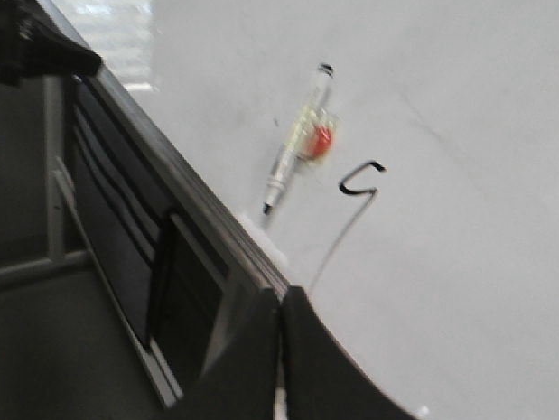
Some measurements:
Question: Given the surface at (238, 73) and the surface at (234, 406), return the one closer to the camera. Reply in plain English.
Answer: That's the surface at (234, 406).

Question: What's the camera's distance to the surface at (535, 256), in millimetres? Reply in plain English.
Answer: The camera is 262 mm from the surface at (535, 256).

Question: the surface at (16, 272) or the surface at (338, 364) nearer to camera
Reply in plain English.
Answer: The surface at (338, 364) is in front.

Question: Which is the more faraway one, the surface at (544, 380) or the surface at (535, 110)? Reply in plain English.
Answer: The surface at (535, 110).

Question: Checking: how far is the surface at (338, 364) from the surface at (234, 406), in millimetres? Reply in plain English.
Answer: The distance is about 20 mm.

